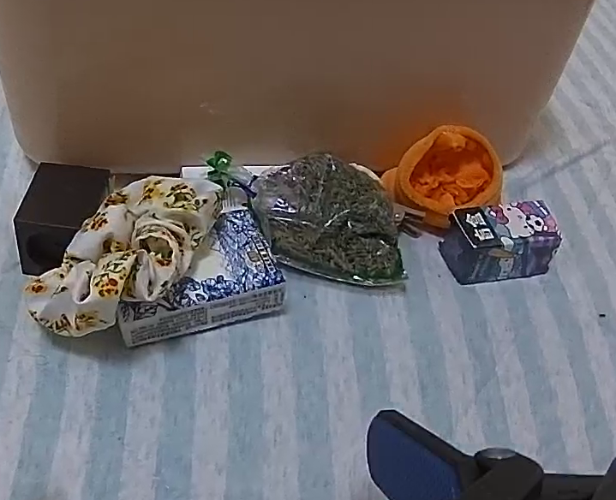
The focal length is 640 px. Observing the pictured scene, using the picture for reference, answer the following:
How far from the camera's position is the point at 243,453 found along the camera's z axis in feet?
0.695

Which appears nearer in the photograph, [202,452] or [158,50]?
[202,452]

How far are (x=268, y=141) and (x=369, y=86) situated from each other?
52 millimetres

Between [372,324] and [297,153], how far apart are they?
87 mm

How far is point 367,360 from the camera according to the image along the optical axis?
24.6 centimetres

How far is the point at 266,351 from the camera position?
0.241 metres

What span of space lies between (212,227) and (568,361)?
0.162m

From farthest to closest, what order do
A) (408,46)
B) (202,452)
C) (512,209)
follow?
(512,209)
(408,46)
(202,452)

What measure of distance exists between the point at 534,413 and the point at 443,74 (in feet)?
0.481

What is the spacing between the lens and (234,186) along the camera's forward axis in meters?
0.275

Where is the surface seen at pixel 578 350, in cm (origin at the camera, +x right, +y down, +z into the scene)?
(12.2, 4.3, 26.4)

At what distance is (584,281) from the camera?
0.291 m

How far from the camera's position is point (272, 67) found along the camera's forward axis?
250 millimetres

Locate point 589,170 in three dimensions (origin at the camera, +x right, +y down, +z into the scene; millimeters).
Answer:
(168, -46, 350)

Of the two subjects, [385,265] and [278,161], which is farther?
[278,161]

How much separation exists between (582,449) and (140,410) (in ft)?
0.570

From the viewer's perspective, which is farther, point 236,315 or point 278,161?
point 278,161

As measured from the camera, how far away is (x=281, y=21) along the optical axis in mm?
234

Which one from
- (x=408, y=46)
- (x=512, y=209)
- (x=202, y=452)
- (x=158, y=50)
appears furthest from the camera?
(x=512, y=209)

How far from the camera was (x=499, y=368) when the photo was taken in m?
0.253

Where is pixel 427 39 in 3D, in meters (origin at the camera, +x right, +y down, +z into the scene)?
(0.052, -0.086, 0.254)

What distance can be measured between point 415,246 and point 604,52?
301mm

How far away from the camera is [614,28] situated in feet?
1.629
